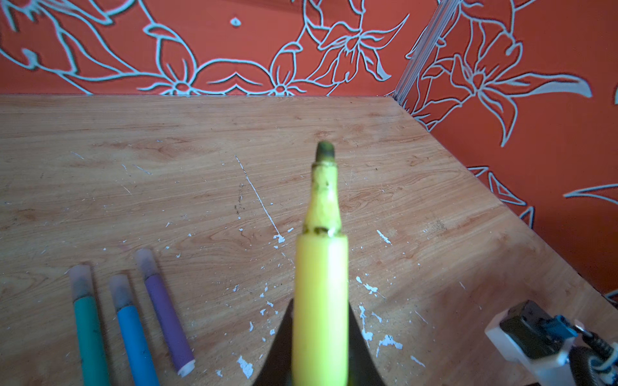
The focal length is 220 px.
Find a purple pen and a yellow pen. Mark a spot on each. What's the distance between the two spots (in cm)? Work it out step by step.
Purple pen: pixel (183, 359), depth ≈ 20.1 cm
Yellow pen: pixel (320, 280), depth ≈ 6.0 cm
Offset in the image plane ≈ 17.7 cm
Depth offset = 20.1 - 6.0 = 14.1 cm
Straight-line distance = sqrt(offset in the image plane^2 + depth offset^2) = sqrt(17.7^2 + 14.1^2) = 22.6 cm
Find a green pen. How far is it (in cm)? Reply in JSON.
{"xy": [95, 372], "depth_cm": 18.3}
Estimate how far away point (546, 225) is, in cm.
52.9
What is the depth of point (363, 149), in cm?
51.5
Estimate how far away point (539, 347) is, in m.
0.18
